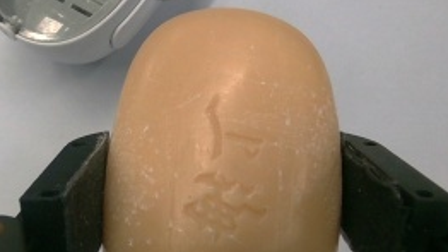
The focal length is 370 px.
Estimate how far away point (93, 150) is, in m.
0.093
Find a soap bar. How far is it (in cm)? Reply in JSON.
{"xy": [223, 199], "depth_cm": 7.9}
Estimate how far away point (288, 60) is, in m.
0.091
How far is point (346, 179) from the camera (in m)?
0.097
